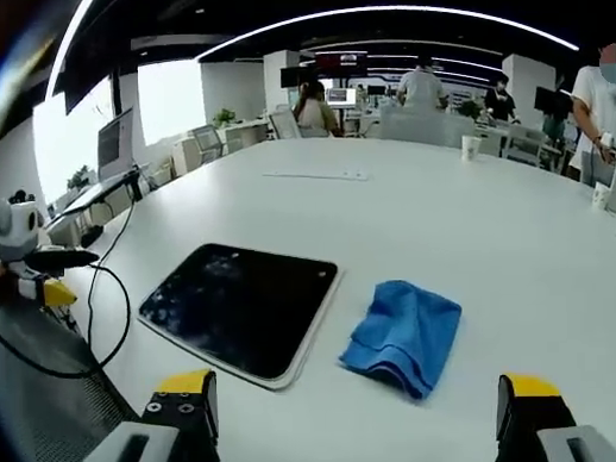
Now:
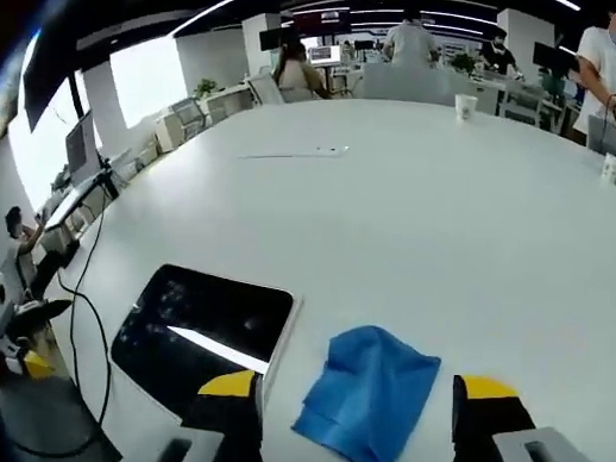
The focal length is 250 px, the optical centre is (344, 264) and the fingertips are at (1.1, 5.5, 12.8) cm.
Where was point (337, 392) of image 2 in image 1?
[380, 327]
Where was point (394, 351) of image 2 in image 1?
[425, 300]
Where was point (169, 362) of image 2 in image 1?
[211, 313]
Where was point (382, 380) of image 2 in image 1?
[419, 319]
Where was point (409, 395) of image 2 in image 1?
[441, 331]
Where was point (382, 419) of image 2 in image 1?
[422, 346]
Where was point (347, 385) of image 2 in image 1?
[389, 322]
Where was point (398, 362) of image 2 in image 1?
[430, 306]
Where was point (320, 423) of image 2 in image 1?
[367, 352]
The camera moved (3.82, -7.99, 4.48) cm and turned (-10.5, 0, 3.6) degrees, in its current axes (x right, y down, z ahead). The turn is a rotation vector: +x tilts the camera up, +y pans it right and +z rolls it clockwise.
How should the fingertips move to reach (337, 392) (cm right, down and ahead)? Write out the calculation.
Match in image 1: (380, 327)
Lens distortion: too large to triangulate
Depth by eye: about 16.6 cm
Right of the camera: about -0.6 cm
Down from the camera: about 9.4 cm
From the fingertips = (right, down, depth) - fingertips = (-0.6, 9.4, 16.6) - (1.1, 5.5, 12.8) = (-1.7, 3.9, 3.8) cm
Between the fingers? no
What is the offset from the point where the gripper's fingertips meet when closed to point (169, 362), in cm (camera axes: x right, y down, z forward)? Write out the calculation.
Match in image 1: (211, 313)
Lens distortion: too large to triangulate
Depth by eye: about 18.9 cm
Right of the camera: about -17.4 cm
Down from the camera: about 9.8 cm
From the fingertips = (right, down, depth) - fingertips = (-17.4, 9.8, 18.9) - (1.1, 5.5, 12.8) = (-18.5, 4.3, 6.1) cm
Between the fingers? no
